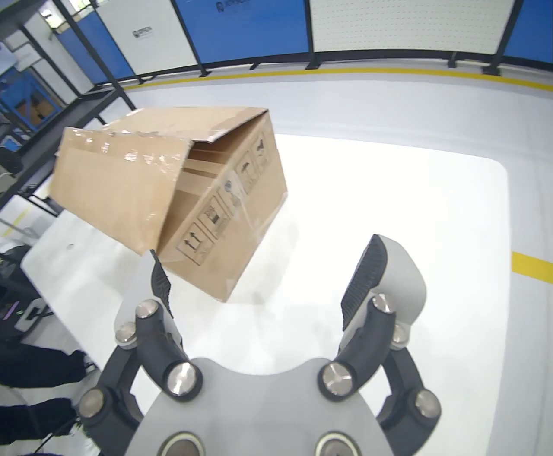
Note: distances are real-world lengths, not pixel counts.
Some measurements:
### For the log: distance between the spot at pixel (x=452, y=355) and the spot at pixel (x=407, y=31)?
91.9 in

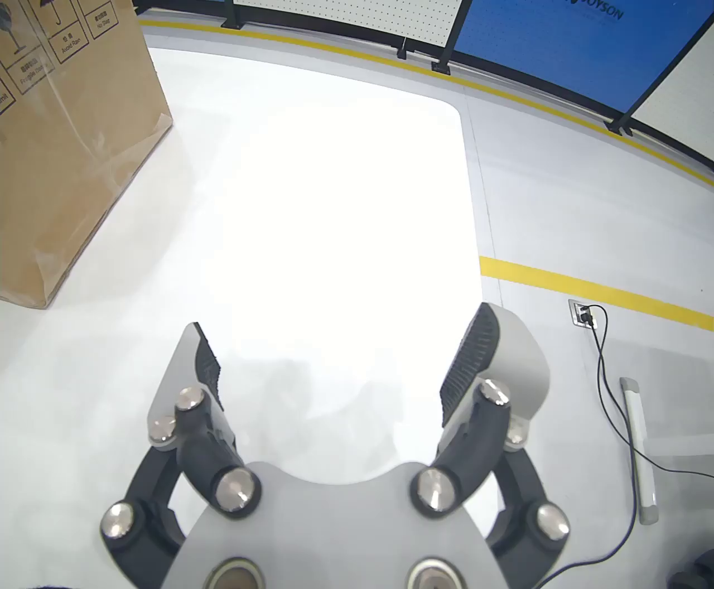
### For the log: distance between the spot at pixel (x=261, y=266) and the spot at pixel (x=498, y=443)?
8.1 in

